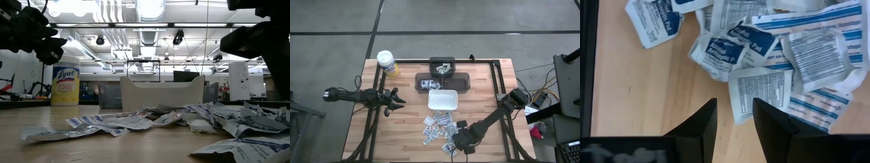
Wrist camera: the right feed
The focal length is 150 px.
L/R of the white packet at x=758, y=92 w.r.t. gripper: right
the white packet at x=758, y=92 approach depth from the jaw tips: 1.8 centimetres
